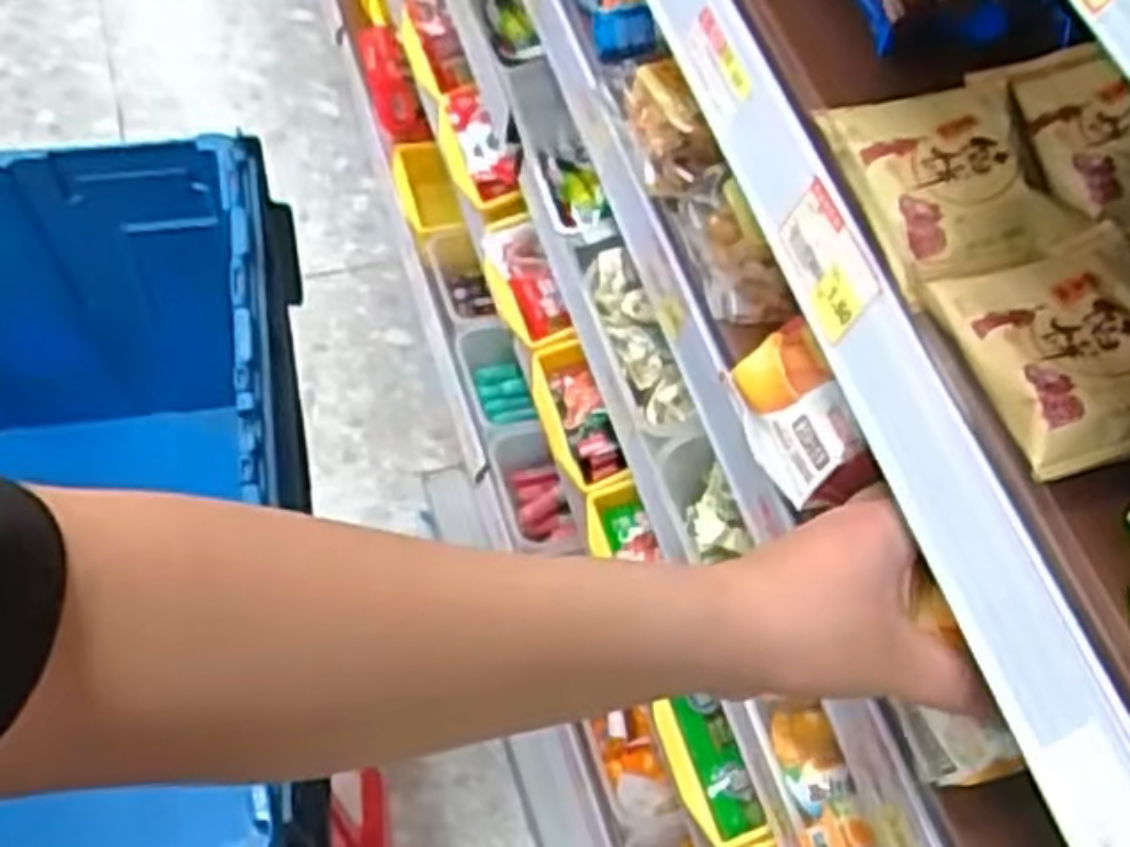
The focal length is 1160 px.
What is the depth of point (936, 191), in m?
0.486
